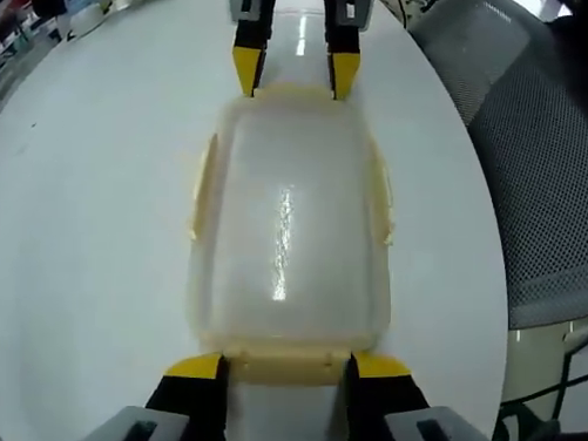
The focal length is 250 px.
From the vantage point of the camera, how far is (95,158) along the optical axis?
0.564ft

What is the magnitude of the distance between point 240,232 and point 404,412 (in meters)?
0.122

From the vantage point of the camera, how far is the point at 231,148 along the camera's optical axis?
16.7cm

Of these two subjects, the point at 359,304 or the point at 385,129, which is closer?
the point at 359,304

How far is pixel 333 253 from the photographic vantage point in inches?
5.44

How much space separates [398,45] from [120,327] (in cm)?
41.9

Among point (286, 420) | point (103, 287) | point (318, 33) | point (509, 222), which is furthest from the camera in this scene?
point (318, 33)

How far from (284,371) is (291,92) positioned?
204 millimetres

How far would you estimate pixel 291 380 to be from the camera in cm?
10.6

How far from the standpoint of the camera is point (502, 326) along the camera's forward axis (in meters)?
0.119

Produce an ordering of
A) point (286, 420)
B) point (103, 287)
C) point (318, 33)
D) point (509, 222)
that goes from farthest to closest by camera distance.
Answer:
point (318, 33)
point (509, 222)
point (103, 287)
point (286, 420)

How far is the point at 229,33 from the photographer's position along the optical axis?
25.2 cm

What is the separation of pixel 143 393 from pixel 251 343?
8.4 centimetres

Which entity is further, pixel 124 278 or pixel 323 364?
pixel 124 278

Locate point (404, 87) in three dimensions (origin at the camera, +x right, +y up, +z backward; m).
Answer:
(0.110, 0.137, -0.209)

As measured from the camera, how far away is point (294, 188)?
0.155 meters

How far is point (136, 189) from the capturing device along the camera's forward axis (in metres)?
0.157

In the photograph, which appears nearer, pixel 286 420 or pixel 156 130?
pixel 286 420

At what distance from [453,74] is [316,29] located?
19.6 centimetres

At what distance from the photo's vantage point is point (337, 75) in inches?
6.57

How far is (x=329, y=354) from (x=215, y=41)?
34.3 centimetres

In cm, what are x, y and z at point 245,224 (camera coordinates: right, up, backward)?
(-2.8, -0.2, -14.5)

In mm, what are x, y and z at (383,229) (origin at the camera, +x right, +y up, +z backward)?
(54, -5, -145)
